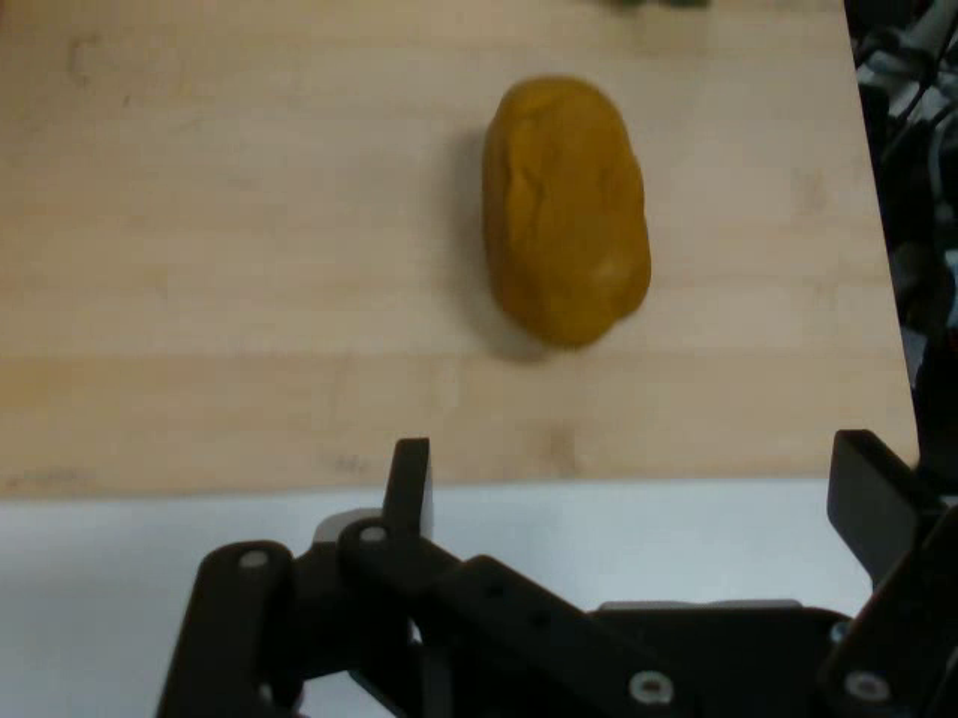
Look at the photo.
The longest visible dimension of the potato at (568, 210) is 88mm.
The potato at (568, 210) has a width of 52mm.
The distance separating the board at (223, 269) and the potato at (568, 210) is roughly 122mm.
